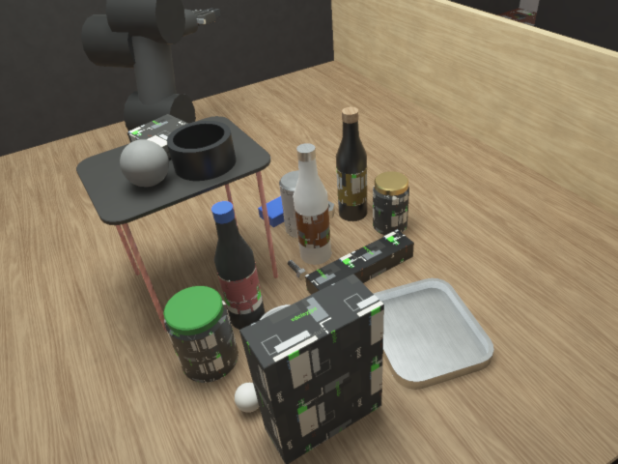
Estimate the camera's range to the bottle at (311,209).
Answer:
85.0 cm
Which one is more distant from the lens: the jar at (390,202) or the surface at (183,310)?
Answer:
the jar at (390,202)
Distance of the jar at (390,202) relative to the surface at (202,376)?
Answer:
44.7 cm
Estimate the distance from the camera to the surface at (164,206).
Answer:
69.0 cm
